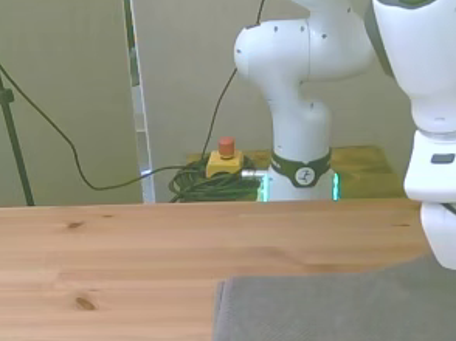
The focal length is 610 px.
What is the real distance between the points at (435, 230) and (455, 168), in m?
0.060
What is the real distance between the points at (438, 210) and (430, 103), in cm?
9.4
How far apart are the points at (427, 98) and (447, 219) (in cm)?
10.6
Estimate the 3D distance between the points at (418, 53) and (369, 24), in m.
0.095
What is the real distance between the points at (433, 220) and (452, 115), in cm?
9.3
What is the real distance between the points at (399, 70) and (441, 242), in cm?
15.9
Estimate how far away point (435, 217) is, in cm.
54.5
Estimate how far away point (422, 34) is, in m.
0.471
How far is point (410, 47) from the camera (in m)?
0.482
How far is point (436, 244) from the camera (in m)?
0.561
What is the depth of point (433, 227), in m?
0.550
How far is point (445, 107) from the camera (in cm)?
51.2
